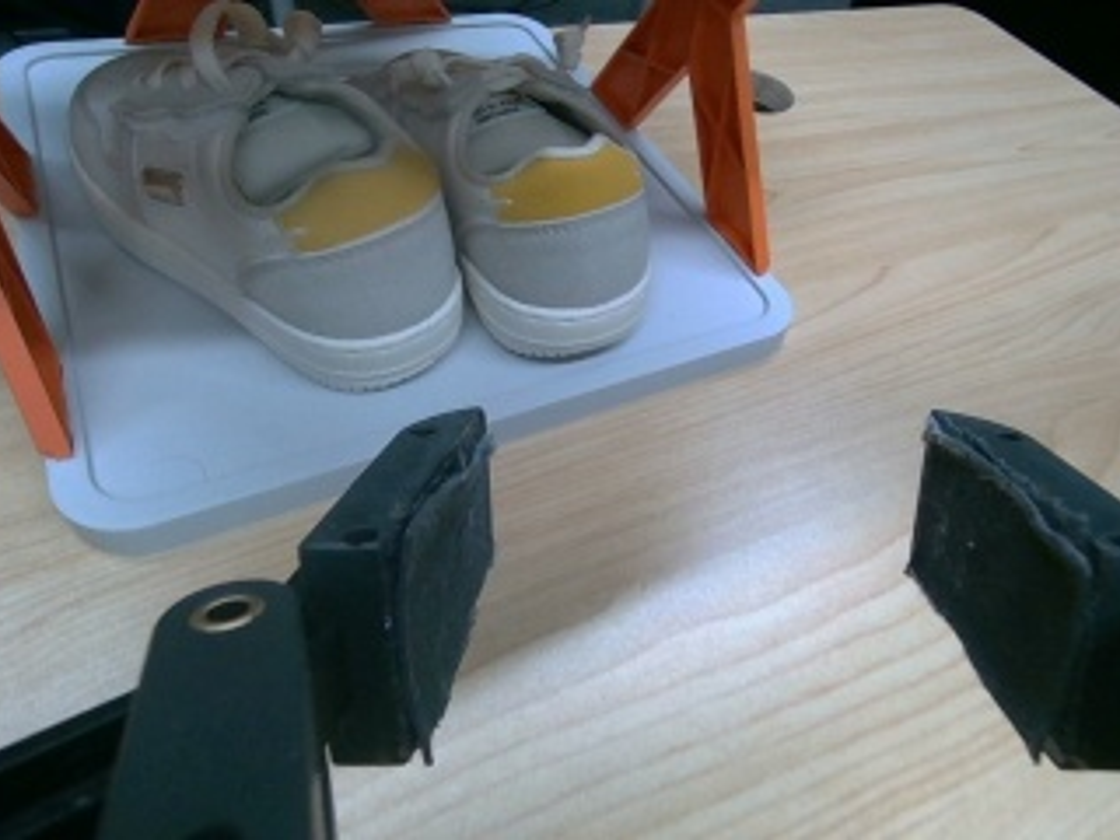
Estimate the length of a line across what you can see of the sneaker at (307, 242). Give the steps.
Actual span ≈ 13.6 cm
Opposite edges: (148, 49), (415, 373)
Span in pixels = √((415 − 148)² + (373 − 49)²) = 420 px
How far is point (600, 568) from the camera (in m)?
0.219
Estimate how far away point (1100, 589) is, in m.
0.068
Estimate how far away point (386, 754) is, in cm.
6.5
